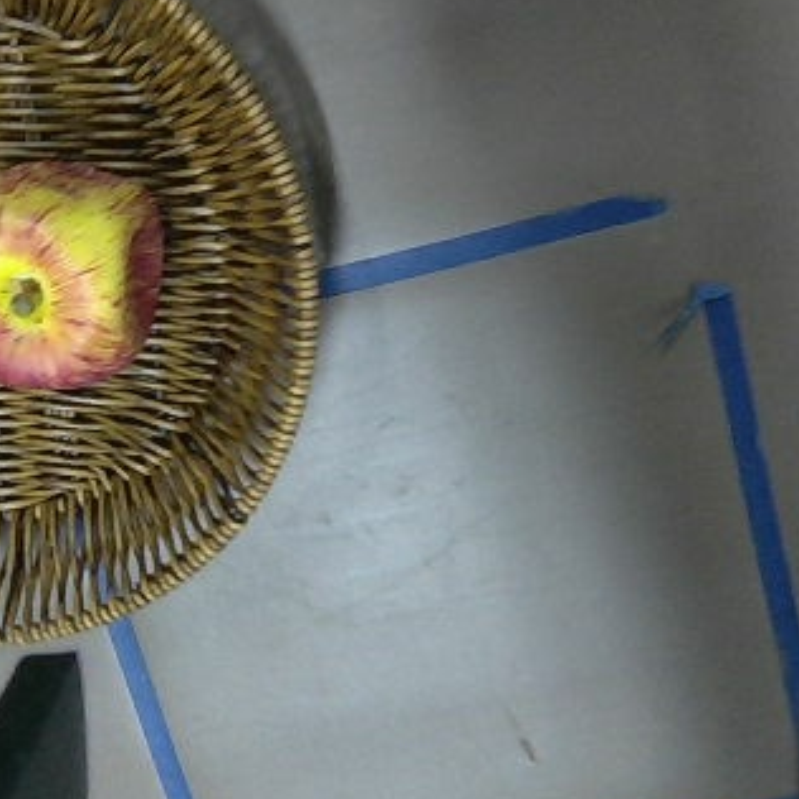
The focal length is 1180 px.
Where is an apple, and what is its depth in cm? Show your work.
Pixel: (46, 254)
Edge pixels: (48, 163), (48, 388)
Apparent size = 388 − 163 = 225 px
True size ≈ 6.6 cm
Distance from the camera = focal length × true size ÷ apparent size = 1180 × 6.6 ÷ 225 = 34.6 cm
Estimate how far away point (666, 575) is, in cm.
41.9
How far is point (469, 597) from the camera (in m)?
0.43
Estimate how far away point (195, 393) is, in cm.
40.6
